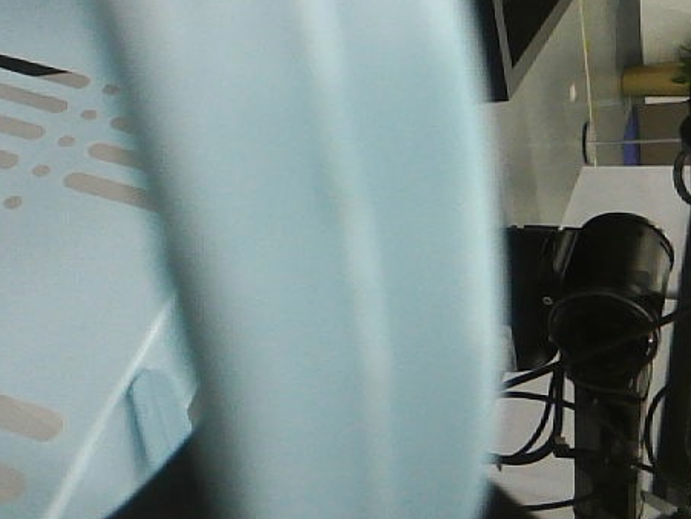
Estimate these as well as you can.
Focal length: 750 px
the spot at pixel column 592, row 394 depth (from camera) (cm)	50.1
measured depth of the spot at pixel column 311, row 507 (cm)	9.0
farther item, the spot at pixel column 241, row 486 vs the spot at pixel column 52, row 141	spot at pixel column 52, row 141
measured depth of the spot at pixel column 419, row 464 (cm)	8.6
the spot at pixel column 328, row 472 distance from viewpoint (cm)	9.3
